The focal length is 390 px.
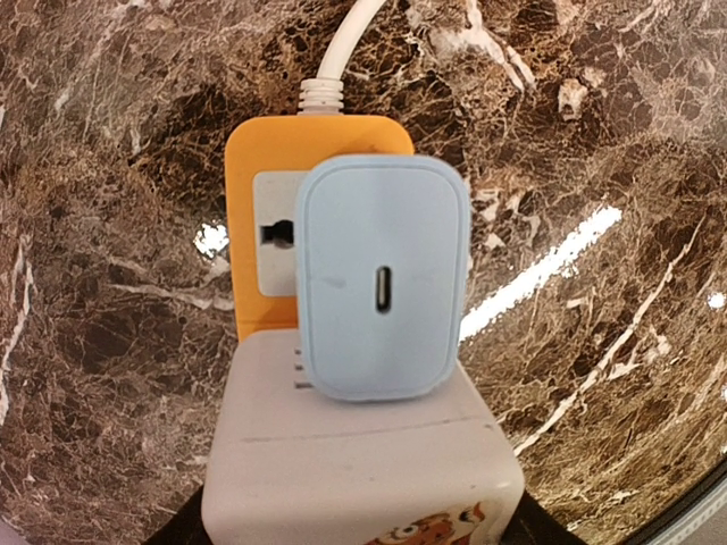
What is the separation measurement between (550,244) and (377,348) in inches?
4.07

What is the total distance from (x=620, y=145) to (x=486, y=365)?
0.347ft

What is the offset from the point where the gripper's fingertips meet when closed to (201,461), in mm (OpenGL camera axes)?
(-76, -36, -71)

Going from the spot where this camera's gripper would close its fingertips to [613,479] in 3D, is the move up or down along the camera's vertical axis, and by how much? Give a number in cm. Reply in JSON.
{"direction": "down", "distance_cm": 7.8}

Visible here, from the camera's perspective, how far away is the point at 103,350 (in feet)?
0.469

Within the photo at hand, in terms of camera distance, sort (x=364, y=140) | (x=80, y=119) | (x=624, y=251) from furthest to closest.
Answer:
(x=624, y=251)
(x=80, y=119)
(x=364, y=140)

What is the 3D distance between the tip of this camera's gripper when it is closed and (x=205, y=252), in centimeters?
9.2

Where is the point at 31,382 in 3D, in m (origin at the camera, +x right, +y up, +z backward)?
(-0.167, -0.056, -0.148)

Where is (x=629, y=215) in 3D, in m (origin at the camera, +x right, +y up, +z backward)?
(0.115, 0.025, -0.134)

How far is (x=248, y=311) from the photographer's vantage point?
0.102 m

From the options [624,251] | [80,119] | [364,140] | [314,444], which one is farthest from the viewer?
[624,251]

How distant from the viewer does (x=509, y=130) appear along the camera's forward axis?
122 millimetres

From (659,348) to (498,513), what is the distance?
166mm

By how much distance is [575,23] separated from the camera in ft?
0.358

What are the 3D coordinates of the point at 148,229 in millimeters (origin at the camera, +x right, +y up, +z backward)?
(-75, 16, -128)

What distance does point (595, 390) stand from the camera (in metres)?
0.161

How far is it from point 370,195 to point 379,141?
4.1 centimetres

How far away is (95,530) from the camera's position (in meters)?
0.188

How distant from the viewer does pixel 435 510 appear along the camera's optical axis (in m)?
0.054

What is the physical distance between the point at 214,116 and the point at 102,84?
4.8 centimetres

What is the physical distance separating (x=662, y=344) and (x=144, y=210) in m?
0.245

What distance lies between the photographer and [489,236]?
134 mm

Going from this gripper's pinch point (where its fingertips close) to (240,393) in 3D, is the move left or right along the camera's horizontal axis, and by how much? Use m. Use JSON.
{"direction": "left", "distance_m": 0.025}

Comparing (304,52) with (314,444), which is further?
(304,52)

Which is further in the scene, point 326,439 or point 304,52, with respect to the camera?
point 304,52

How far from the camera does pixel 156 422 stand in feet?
0.510
